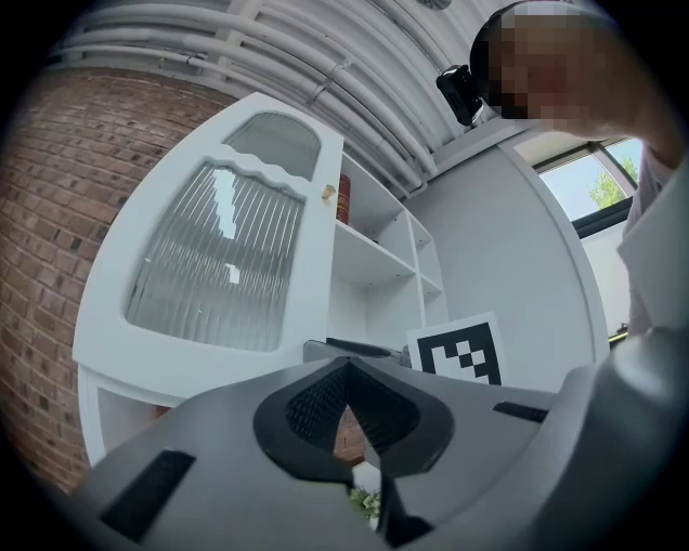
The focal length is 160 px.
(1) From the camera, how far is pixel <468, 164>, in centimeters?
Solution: 103.9 centimeters.
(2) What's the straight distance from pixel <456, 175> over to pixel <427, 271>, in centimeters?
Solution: 104.1 centimeters.
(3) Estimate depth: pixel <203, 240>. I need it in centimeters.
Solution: 17.0 centimeters.
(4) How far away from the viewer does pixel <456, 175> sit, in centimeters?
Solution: 111.6 centimeters.
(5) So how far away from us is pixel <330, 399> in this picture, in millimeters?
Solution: 84 millimeters.
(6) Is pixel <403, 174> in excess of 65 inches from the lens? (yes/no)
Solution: No.
